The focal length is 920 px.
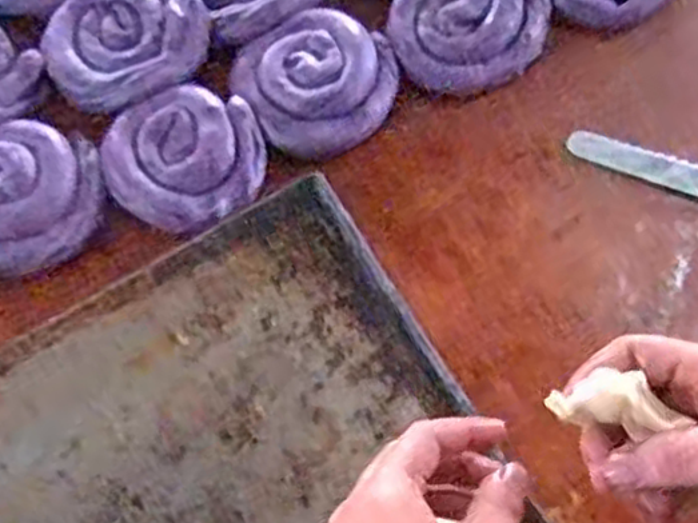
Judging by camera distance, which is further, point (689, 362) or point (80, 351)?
point (80, 351)

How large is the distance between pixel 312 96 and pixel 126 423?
258 millimetres

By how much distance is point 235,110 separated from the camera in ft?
2.190

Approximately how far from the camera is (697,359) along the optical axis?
407mm

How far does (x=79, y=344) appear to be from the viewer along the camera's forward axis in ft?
1.980

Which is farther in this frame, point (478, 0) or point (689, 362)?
point (478, 0)

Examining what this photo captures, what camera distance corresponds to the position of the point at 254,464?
57.5 cm

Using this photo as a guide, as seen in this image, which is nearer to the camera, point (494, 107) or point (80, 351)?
point (80, 351)

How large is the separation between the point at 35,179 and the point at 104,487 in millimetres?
221

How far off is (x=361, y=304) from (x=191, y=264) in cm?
11.5

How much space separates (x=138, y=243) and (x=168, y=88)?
0.400 ft

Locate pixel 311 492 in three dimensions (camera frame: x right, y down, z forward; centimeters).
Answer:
(-2.3, 14.3, 56.6)

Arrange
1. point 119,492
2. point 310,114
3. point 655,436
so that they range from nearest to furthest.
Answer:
1. point 655,436
2. point 119,492
3. point 310,114

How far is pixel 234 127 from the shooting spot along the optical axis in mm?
663

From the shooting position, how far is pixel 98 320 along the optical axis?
2.002 feet

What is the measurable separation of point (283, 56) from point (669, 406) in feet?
1.300

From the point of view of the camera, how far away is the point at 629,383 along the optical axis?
400 mm

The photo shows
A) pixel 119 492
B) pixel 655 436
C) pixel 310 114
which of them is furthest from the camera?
pixel 310 114

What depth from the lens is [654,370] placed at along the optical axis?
41.4 cm

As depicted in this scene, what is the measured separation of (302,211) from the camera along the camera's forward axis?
2.022ft

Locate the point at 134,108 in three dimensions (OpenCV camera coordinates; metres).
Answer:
(-0.152, -0.108, 0.681)

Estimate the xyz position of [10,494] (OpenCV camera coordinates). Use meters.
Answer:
(-0.205, 0.142, 0.574)

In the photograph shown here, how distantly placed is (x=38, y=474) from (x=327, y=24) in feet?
1.208
